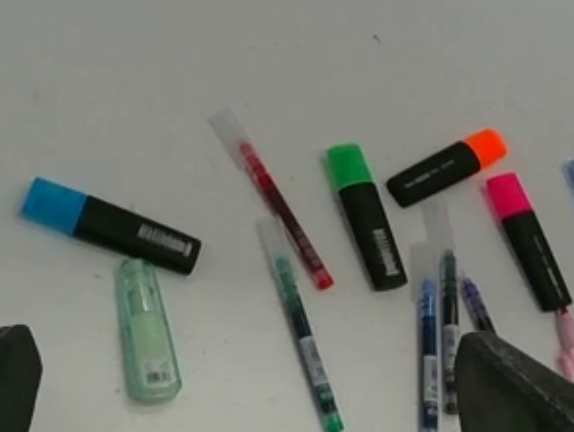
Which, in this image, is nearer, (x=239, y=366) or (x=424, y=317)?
(x=239, y=366)

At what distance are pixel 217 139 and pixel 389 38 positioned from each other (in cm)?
18.9

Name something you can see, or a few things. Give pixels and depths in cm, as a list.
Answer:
- mint marker (147, 333): 42.2 cm
- red pen (278, 206): 50.2 cm
- blue-capped highlighter (110, 223): 44.6 cm

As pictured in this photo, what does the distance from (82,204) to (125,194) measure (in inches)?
1.46

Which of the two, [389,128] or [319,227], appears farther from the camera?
[389,128]

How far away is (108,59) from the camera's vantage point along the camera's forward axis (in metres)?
0.524

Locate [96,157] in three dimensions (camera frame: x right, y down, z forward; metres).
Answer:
(-0.120, -0.037, 0.483)

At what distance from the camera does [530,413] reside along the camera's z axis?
0.349 ft

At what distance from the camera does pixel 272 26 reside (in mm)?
588

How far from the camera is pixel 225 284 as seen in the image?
0.467 metres

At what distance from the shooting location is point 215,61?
553 mm

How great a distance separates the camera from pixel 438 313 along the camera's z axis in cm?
50.3

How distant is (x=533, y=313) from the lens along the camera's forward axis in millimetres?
533

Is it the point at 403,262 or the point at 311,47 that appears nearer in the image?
the point at 403,262

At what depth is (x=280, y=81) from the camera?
1.852 ft

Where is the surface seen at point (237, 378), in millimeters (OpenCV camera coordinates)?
(-29, 94, 439)

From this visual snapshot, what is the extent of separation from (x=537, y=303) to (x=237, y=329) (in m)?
0.222

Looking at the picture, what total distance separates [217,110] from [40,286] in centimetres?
17.8
